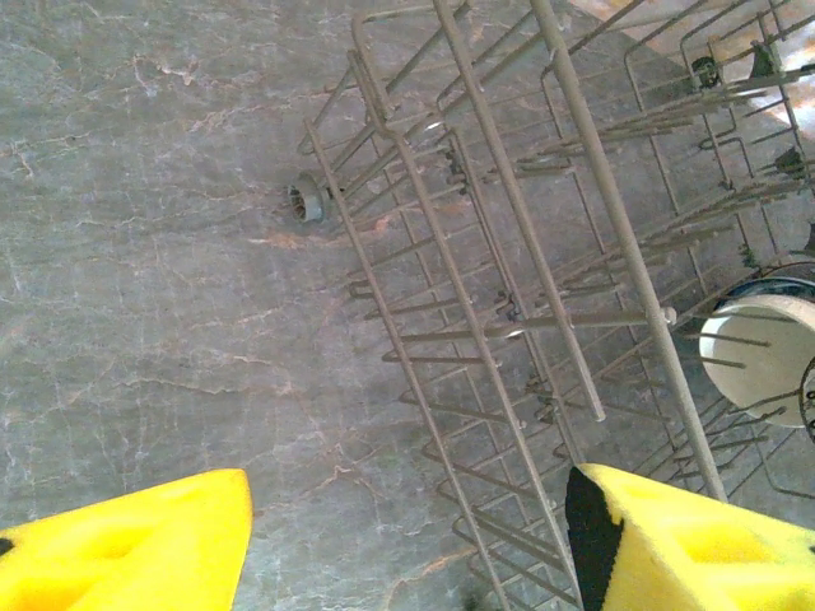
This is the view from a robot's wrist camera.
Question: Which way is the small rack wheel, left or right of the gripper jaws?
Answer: left

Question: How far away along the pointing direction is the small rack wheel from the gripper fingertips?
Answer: 0.249 m

